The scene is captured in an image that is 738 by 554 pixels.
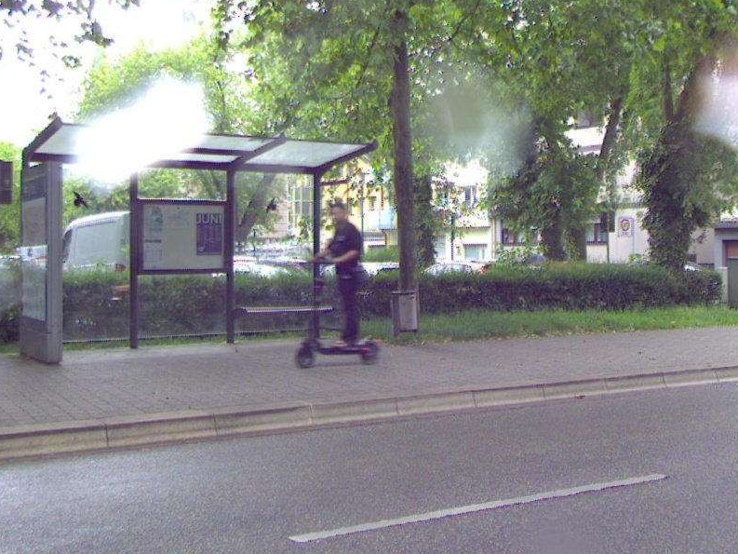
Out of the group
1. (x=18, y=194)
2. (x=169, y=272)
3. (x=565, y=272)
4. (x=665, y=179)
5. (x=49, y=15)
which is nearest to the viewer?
(x=18, y=194)

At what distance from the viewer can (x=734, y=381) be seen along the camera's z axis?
36.8ft

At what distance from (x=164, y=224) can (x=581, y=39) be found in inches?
346

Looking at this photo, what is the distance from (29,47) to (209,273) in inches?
180

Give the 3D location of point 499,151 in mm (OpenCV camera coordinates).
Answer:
(3895, -3645, 27778)

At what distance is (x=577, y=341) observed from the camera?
13394mm

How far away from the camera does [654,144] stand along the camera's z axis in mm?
20764

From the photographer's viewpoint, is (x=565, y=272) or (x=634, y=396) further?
(x=565, y=272)

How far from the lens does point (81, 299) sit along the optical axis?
14490 mm

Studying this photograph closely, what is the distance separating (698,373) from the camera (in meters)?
12.0

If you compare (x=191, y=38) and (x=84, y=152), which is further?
(x=191, y=38)

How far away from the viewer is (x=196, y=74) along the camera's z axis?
41001mm

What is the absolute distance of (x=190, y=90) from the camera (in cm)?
3981

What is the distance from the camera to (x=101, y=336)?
42.3 ft

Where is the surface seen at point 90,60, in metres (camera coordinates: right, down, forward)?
(-13.79, -10.25, 44.07)

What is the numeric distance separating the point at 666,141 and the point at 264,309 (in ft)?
34.9

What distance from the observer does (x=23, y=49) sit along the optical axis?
1348 centimetres

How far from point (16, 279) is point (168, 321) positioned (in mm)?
2664

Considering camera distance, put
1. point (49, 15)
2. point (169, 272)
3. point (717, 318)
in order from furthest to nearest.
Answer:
point (717, 318)
point (169, 272)
point (49, 15)

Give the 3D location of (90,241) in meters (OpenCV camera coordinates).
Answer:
(-5.32, -0.64, 17.18)

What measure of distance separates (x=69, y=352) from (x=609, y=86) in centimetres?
1989

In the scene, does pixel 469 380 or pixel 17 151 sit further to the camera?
pixel 17 151

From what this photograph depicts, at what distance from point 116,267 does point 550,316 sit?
736 centimetres
